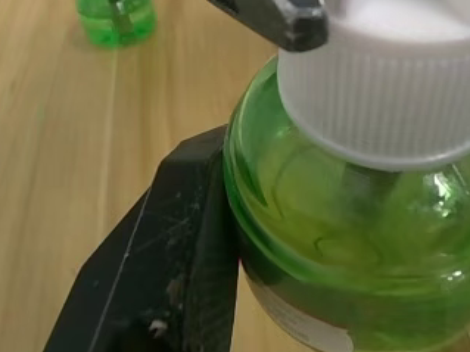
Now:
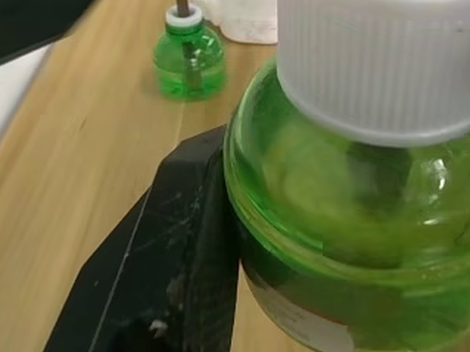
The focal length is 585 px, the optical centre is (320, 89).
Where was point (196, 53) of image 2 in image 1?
out of view
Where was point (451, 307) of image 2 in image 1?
on the gripper
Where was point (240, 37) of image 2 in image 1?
out of view
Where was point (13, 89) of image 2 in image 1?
out of view
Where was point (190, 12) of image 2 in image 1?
out of view
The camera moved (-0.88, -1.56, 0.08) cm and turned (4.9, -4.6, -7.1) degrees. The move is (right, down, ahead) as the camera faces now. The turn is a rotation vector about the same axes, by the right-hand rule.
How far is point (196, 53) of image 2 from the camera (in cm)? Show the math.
Match in image 1: out of view, so can't triangulate
Estimated depth ≈ 35.8 cm
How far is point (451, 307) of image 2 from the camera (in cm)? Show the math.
Match in image 1: it moves with the camera, so can't triangulate
Estimated depth ≈ 6.9 cm
